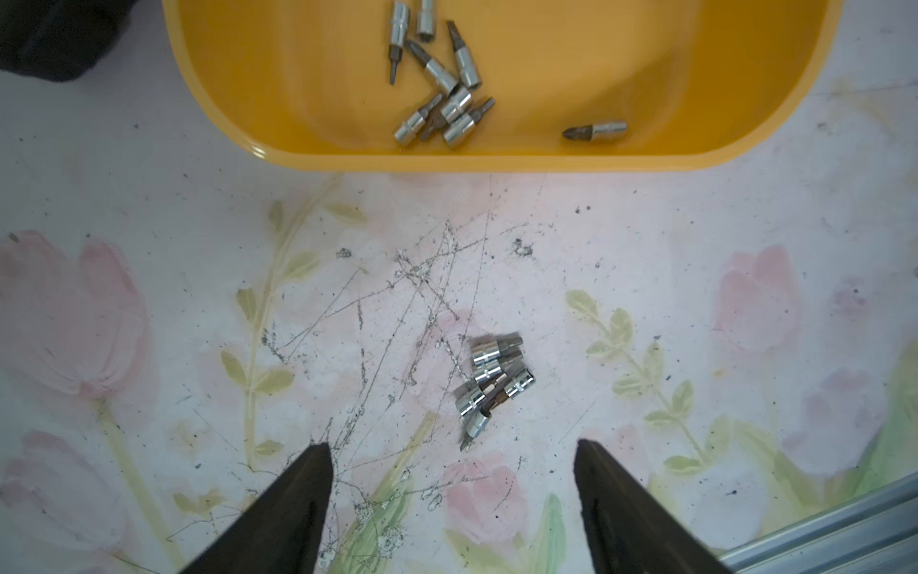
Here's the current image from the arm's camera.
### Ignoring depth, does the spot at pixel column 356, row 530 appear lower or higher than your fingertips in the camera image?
Lower.

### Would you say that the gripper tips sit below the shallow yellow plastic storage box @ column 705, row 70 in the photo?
Yes.

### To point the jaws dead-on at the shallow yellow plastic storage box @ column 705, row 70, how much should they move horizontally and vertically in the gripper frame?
Right by 12.9 centimeters, then up by 10.3 centimeters.

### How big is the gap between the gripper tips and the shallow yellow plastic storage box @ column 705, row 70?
20.9 centimeters.

